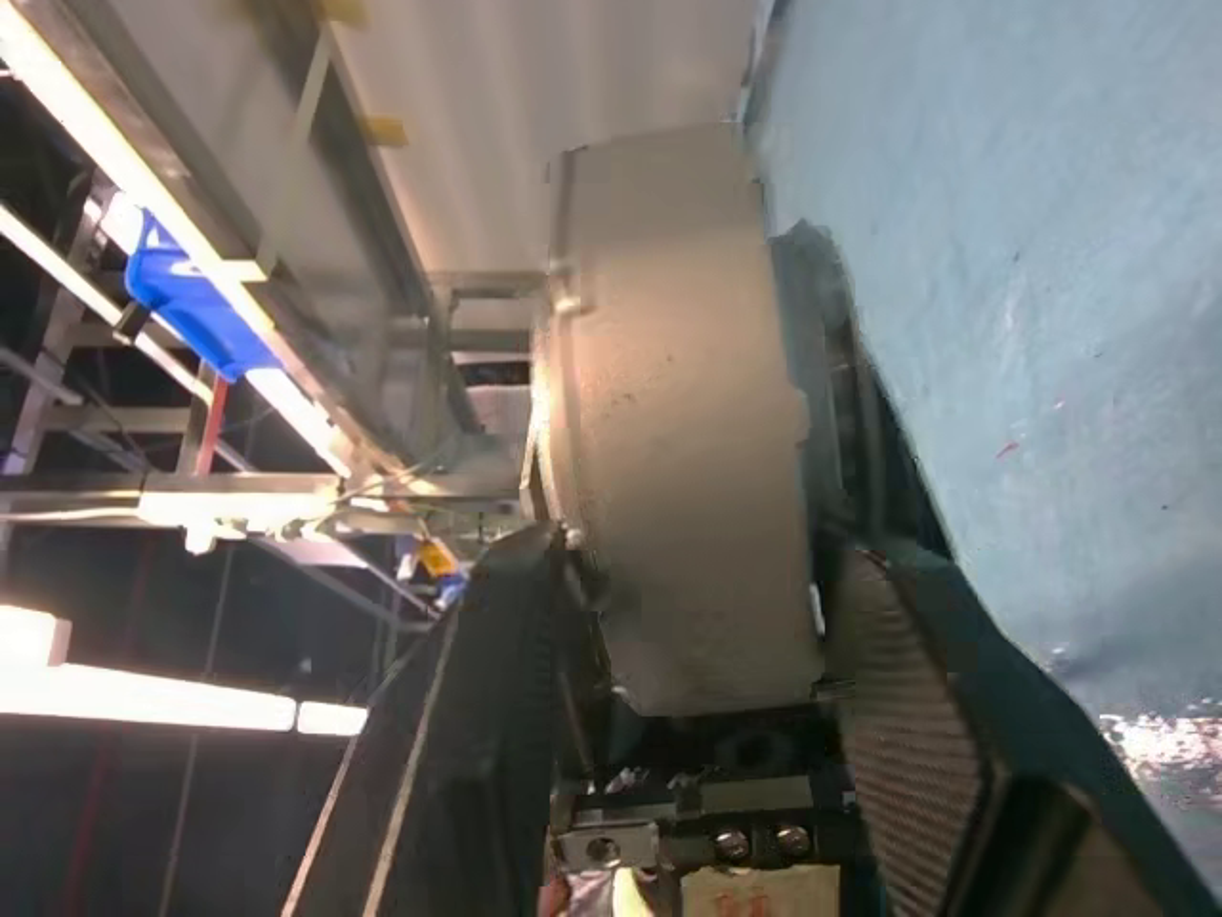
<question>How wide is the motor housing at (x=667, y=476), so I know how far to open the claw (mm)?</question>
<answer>~31 millimetres</answer>
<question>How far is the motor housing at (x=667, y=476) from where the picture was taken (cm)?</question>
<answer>~8.7 centimetres</answer>
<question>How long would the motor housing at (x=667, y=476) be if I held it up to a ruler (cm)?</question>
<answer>~7.8 centimetres</answer>
